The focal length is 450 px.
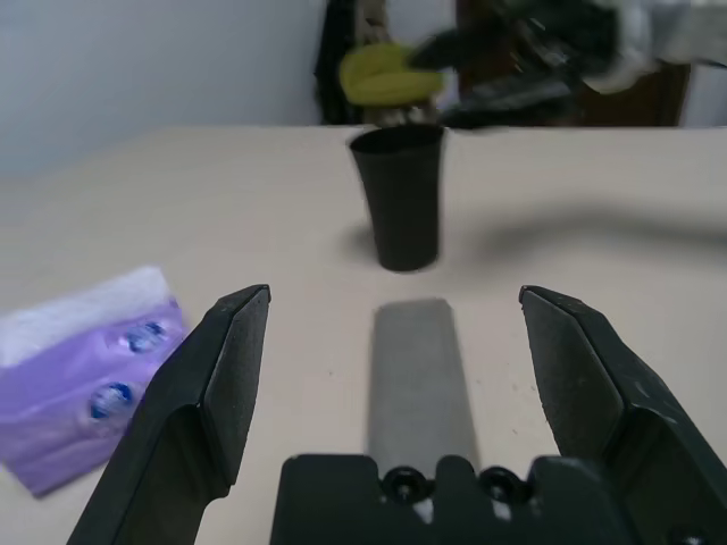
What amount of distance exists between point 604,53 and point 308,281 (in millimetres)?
290

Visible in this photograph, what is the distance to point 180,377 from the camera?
82mm

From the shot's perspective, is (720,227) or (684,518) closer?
(684,518)

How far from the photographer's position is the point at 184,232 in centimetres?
56.1

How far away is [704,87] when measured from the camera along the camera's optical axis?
1.827 m

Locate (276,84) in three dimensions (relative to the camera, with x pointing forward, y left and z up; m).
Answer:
(2.180, 0.424, 0.936)

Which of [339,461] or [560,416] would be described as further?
[560,416]

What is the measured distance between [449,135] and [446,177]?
176 mm

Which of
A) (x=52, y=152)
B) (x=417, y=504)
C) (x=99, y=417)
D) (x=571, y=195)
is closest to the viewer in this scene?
(x=417, y=504)

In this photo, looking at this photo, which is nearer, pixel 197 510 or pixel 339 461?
pixel 339 461

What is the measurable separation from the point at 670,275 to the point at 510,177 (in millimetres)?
243

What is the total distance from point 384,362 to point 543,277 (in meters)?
0.172

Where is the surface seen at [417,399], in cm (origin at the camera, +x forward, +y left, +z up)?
(25.0, -3.0, -6.9)

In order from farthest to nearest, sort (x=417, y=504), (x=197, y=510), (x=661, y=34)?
(x=661, y=34) > (x=197, y=510) > (x=417, y=504)

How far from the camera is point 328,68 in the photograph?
2374 mm

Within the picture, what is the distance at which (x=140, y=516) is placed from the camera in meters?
0.064

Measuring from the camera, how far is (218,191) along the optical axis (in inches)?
26.29

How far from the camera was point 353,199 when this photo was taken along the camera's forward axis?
566 millimetres

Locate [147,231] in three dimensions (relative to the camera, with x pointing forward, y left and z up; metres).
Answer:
(0.584, 0.284, 0.058)

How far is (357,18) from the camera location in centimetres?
227.0

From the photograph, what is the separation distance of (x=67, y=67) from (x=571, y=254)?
161.2 cm

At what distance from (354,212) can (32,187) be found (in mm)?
720

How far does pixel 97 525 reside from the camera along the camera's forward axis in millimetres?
60
